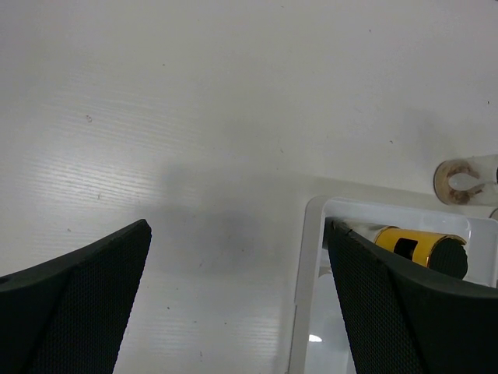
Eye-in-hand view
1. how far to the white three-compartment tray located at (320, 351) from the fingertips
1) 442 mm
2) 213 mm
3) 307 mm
3)
